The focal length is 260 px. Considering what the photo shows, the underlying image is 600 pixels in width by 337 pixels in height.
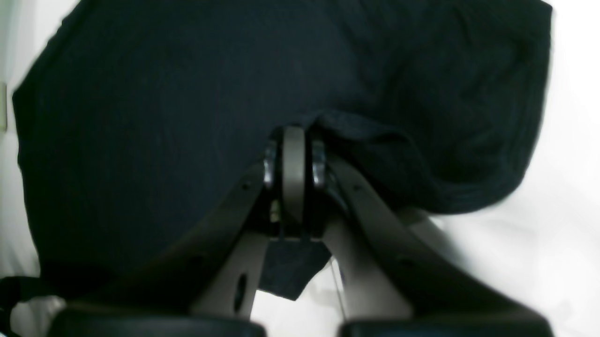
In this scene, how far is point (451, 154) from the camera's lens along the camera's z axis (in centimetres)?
14.8

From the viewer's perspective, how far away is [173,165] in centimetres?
25.8

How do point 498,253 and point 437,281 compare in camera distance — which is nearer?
point 437,281

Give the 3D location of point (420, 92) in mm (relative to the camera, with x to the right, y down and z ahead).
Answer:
(73, -47, 156)

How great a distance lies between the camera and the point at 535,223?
0.487 ft

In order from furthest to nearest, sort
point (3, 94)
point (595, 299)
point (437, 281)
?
point (3, 94) > point (595, 299) > point (437, 281)

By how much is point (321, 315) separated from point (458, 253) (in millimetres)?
111

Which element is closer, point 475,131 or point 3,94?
point 475,131

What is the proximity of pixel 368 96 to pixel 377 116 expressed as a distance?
16mm

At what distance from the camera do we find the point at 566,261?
0.469 ft

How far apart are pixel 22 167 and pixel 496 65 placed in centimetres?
68.0

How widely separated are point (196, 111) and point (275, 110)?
87 mm

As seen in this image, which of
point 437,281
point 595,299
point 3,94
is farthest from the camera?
point 3,94

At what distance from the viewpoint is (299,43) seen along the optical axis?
19.8cm

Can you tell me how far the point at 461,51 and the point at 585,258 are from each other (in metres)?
0.135

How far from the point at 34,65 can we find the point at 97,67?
0.199 meters

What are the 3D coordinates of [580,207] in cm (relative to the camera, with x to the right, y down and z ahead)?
(15.5, 2.1, 14.0)

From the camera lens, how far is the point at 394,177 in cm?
15.2

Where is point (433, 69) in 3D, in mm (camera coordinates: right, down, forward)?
(79, -59, 154)

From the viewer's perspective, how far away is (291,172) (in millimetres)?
93

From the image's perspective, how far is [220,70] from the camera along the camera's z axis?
0.758ft

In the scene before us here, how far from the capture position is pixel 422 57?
0.156 metres

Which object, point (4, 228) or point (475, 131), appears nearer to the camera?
point (475, 131)
